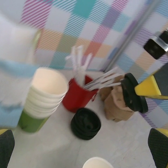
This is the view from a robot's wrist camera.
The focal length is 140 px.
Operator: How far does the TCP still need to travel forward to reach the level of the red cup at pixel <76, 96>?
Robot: 0.326 metres.
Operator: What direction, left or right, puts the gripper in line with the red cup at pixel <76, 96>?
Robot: Left.
